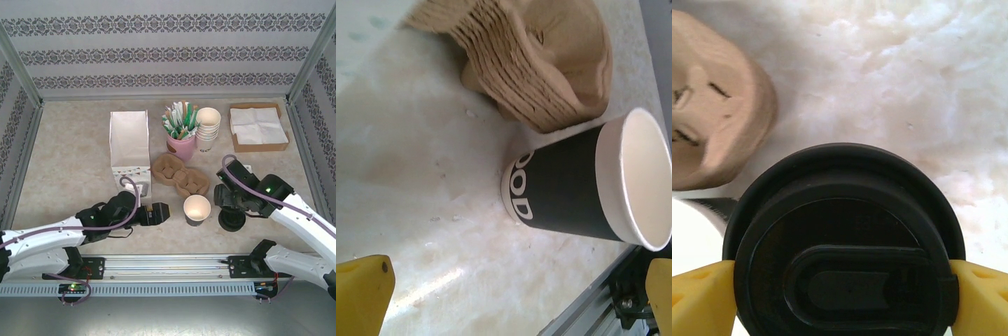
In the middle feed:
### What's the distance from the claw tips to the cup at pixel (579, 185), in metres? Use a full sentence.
The Euclidean distance from the gripper fingertips to the cup at pixel (579, 185) is 0.080 metres.

